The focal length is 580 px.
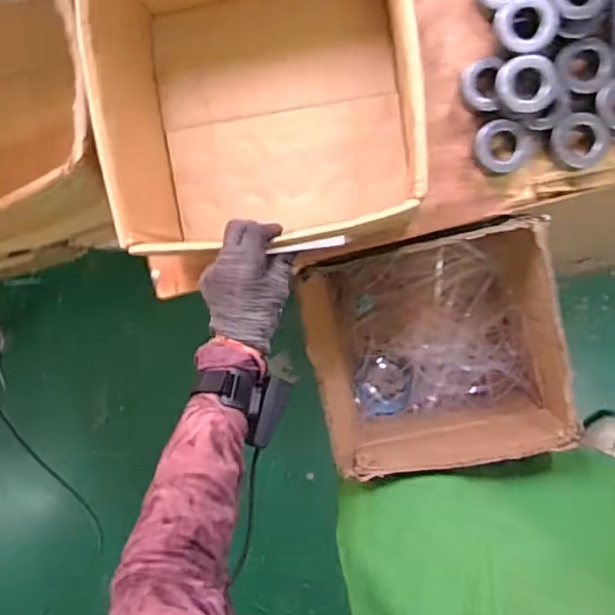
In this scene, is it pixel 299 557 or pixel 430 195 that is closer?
pixel 430 195

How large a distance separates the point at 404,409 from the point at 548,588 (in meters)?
0.432

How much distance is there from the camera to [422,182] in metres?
0.555

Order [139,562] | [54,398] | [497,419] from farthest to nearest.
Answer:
[54,398] > [497,419] > [139,562]

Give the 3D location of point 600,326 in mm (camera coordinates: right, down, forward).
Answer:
(655, 42, 1301)

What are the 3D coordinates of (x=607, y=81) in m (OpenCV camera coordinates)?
(0.337, -0.254, 0.653)

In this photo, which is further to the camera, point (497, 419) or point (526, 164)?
point (497, 419)

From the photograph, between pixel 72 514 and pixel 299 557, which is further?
pixel 72 514

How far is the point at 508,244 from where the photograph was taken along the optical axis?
2.951ft

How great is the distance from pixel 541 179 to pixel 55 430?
4.812 ft

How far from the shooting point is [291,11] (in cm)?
72.2

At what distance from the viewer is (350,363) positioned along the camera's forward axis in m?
0.982

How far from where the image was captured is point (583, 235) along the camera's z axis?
1278 millimetres

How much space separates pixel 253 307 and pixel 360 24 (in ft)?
1.313

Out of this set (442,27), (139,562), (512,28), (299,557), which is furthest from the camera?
(299,557)

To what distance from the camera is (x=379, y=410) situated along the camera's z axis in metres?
1.022

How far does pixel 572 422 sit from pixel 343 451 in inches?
11.49

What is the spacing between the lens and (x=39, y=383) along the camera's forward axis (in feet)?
5.205

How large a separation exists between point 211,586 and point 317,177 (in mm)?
485

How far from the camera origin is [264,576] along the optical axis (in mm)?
1441

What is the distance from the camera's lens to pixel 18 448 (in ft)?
5.524

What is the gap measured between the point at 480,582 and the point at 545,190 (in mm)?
452

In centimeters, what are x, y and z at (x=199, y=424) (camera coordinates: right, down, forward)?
(-9.2, 10.1, 50.0)
